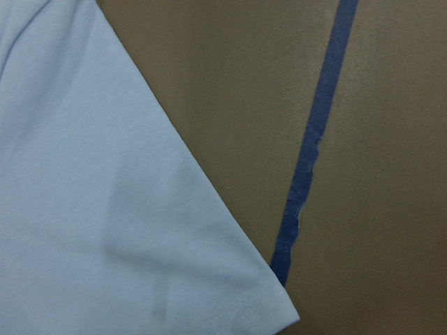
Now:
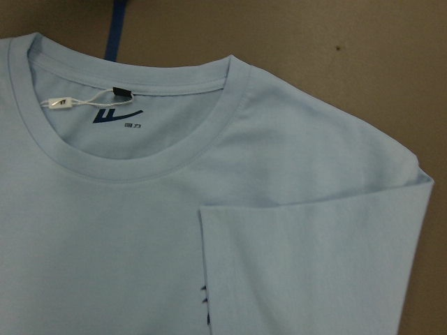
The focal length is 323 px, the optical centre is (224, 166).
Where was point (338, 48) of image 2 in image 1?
out of view
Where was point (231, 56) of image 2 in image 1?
out of view
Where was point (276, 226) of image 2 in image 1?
out of view
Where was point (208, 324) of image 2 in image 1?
out of view
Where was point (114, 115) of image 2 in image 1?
out of view
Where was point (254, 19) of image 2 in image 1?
out of view
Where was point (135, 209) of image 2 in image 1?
out of view
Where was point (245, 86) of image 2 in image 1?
out of view
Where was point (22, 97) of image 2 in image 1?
out of view
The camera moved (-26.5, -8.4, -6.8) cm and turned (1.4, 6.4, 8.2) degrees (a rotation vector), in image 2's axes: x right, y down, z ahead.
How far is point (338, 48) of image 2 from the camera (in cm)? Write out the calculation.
Match in image 1: out of view, so can't triangulate
Depth by eye ~ 27.1 cm
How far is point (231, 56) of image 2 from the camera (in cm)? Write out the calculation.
Match in image 1: out of view, so can't triangulate
Depth by eye ~ 26.5 cm
